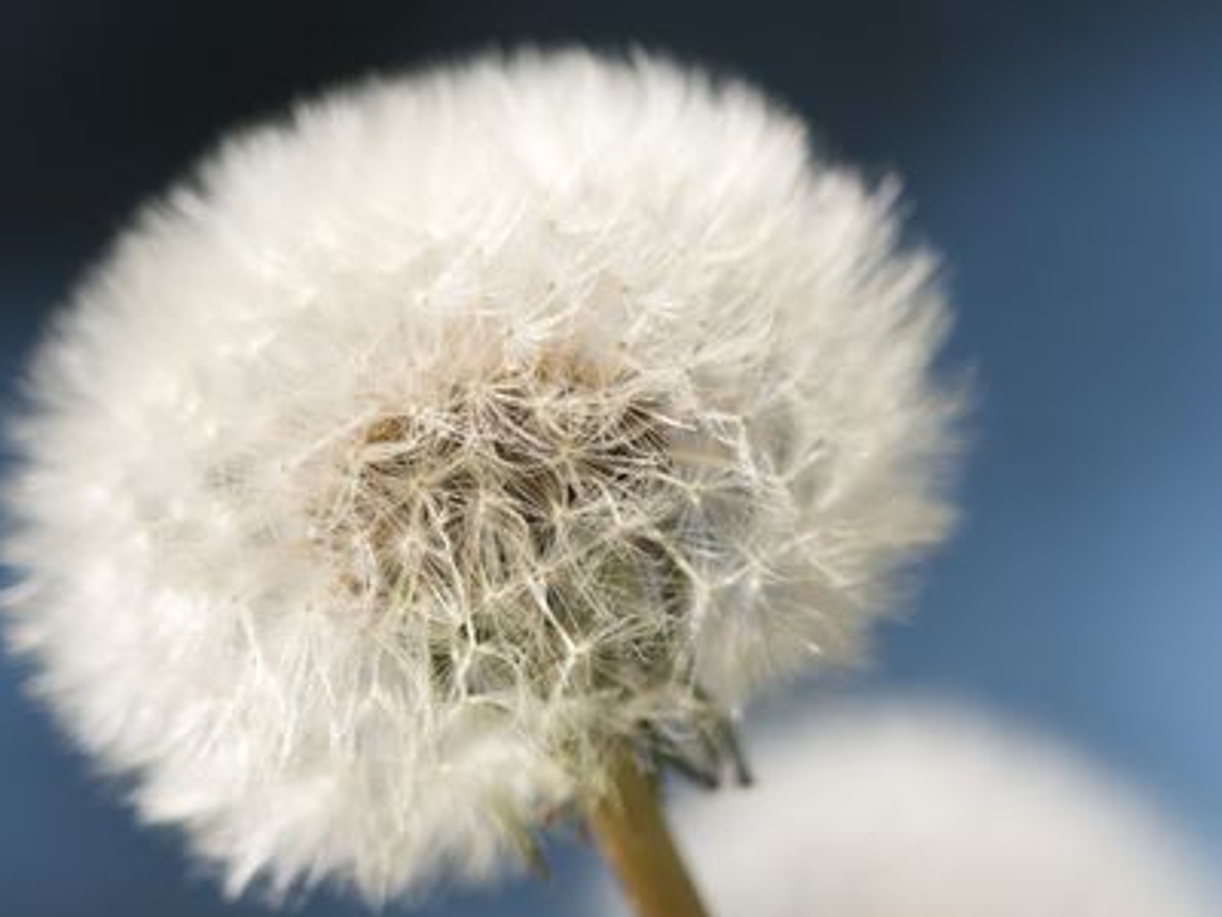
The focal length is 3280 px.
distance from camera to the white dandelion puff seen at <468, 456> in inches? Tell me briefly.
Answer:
It's roughly 5.7 inches from the lens.
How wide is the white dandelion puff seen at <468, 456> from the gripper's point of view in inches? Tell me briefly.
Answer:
roughly 1.7 inches
